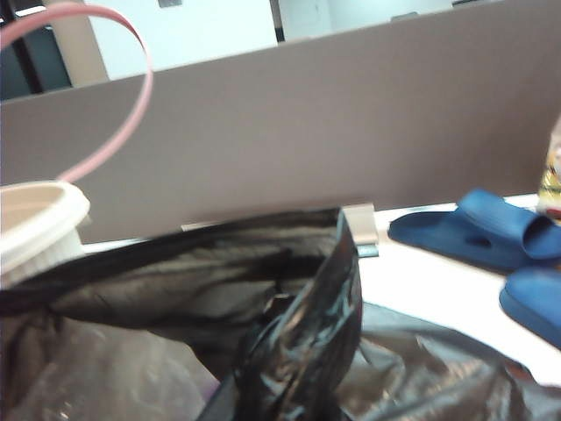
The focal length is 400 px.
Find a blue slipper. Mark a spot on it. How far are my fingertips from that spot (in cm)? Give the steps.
Where the fingertips would meet: pixel (248, 364), depth ≈ 9.6 cm
Blue slipper: pixel (489, 232), depth ≈ 52.5 cm
Ahead = object depth - fingertip depth = 52.5 - 9.6 = 42.9 cm
Right of the fingertips ≈ 27.6 cm
Down from the fingertips ≈ -0.6 cm
Distance = √(ahead² + right² + down²) = √(42.9² + 27.6² + (-0.6)²) = 51.0 cm
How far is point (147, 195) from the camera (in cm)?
80.7
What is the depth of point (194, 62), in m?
0.681
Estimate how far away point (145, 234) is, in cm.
85.0
